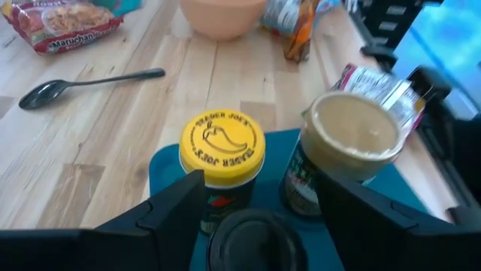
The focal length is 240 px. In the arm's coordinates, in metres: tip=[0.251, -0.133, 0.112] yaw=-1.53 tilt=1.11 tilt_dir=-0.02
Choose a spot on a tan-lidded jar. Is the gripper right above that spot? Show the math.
Tan-lidded jar: pixel (353, 135)
Spot straight below the gripper: (238, 263)
Offset right in the image ~ 0.058 m
Offset up in the image ~ 0.040 m
Image right, in the arm's axes = (cos(yaw), sin(yaw)) = (cos(-1.53), sin(-1.53)) = (0.041, -0.999)
Image up, in the arm's axes = (-sin(yaw), cos(yaw)) = (0.999, 0.041)
Move = offset right * image right + offset up * image up = 0.058 * (0.041, -0.999) + 0.040 * (0.999, 0.041) = (0.042, -0.056) m
New position = tip + move = (0.251, -0.133) + (0.042, -0.056) = (0.293, -0.189) m
Distance to move = sqrt(0.042**2 + (-0.056)**2) = 0.070 m
Lined up (within 0.02 m)? 0.070 >= 0.02, so no
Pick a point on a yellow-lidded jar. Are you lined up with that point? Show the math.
Yellow-lidded jar: pixel (222, 150)
Spot straight below the gripper: (238, 263)
Offset right in the image ~ -0.020 m
Offset up in the image ~ 0.020 m
Image right, in the arm's axes = (cos(yaw), sin(yaw)) = (cos(-1.53), sin(-1.53)) = (0.041, -0.999)
Image up, in the arm's axes = (-sin(yaw), cos(yaw)) = (0.999, 0.041)
Move = offset right * image right + offset up * image up = -0.020 * (0.041, -0.999) + 0.020 * (0.999, 0.041) = (0.019, 0.021) m
New position = tip + move = (0.251, -0.133) + (0.019, 0.021) = (0.270, -0.112) m
Distance to move = sqrt(0.019**2 + 0.021**2) = 0.028 m
Lined up (within 0.02 m)? 0.028 >= 0.02, so no
